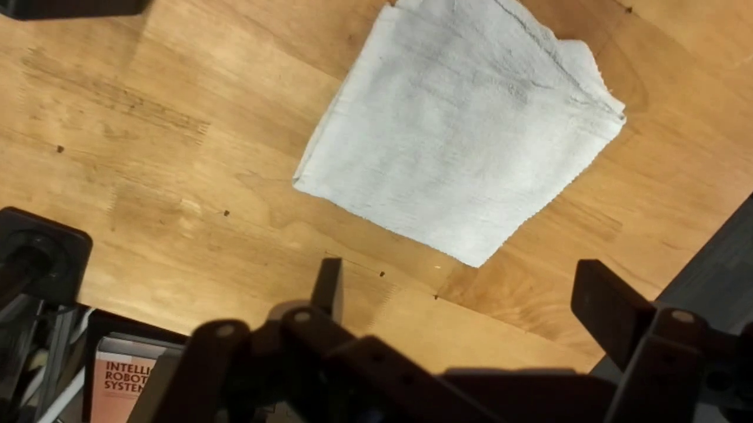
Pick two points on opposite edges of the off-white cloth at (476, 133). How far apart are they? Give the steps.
Actual size ≈ 22.3 cm
Opposite edges: (353, 65), (567, 184)
Apparent size = √((567 − 353)² + (184 − 65)²) = 245 px
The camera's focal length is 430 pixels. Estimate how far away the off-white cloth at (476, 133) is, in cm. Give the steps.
Depth = focal length × actual size / apparent size = 430 × 22.3 / 245 = 39.1 cm
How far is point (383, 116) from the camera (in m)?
0.364
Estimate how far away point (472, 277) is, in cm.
45.0
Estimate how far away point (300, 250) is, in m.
0.417
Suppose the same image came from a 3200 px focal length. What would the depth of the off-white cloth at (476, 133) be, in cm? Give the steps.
Depth = focal length × actual size / apparent size = 3200 × 22.3 / 245 = 291.3 cm
